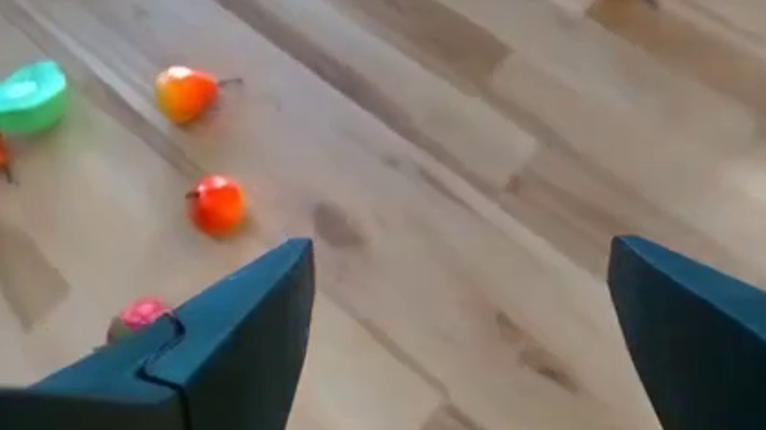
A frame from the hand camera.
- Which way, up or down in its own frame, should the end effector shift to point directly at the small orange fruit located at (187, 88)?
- Down.
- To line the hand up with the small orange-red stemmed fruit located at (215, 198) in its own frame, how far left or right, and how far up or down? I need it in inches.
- Left by 4.6 inches / down by 2.9 inches.
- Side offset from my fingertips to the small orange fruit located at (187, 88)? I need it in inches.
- Left by 5.7 inches.
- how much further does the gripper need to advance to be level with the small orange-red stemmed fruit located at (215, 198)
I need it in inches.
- Roughly 7.3 inches.
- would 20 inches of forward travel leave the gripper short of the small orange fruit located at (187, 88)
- Nope.
